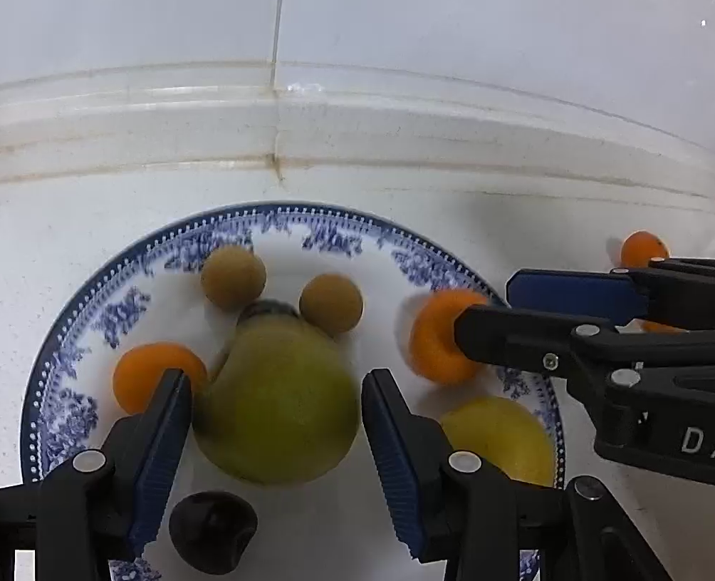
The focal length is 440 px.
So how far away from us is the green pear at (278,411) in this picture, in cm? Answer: 9.7 cm
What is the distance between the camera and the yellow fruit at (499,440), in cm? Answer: 13.1 cm
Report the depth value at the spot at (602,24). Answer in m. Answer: 0.249 m
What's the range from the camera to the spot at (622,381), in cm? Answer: 7.9 cm
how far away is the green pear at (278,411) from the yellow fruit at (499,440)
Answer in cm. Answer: 7.5 cm
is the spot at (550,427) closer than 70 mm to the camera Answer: no
